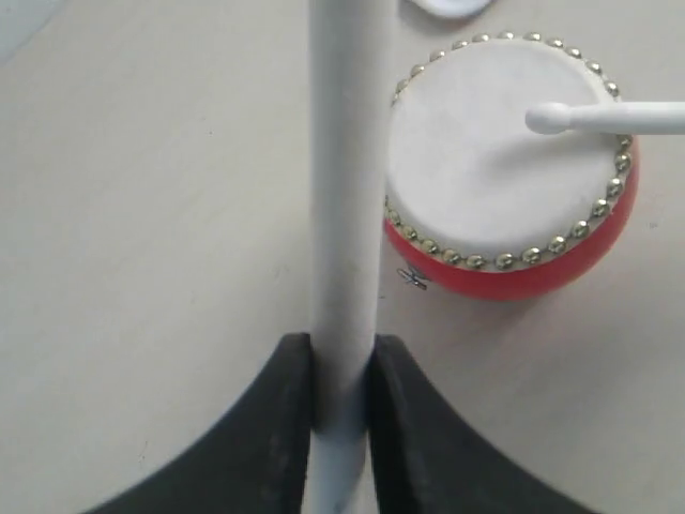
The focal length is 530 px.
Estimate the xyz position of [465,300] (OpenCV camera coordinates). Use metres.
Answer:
(0.081, 0.044, 0.343)

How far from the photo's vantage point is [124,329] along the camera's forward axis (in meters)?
0.428

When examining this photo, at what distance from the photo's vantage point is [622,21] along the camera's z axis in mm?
352

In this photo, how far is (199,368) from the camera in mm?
396

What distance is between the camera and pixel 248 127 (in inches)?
17.10

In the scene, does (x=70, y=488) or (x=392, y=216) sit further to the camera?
(x=70, y=488)

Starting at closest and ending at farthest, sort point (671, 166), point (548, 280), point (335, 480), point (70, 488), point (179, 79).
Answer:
point (335, 480)
point (548, 280)
point (671, 166)
point (70, 488)
point (179, 79)

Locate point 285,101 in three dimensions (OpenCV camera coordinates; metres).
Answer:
(-0.045, -0.107, 0.429)

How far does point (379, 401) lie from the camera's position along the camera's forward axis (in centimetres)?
9.8

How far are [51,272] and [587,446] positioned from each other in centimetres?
43.6

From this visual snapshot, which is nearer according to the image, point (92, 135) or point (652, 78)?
point (652, 78)

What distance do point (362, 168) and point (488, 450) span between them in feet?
0.158

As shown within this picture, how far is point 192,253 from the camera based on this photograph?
423 millimetres

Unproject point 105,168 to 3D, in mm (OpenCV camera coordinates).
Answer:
(-211, -58, 476)

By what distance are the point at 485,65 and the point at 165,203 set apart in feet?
0.954

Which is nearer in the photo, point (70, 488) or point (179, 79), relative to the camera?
point (70, 488)

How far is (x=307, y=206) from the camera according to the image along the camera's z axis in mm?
399

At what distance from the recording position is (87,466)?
410mm

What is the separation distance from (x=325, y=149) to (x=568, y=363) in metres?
0.277

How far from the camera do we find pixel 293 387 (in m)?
0.091

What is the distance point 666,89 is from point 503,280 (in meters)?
0.185

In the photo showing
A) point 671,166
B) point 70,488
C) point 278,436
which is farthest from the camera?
point 70,488

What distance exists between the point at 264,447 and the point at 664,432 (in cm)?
29.8
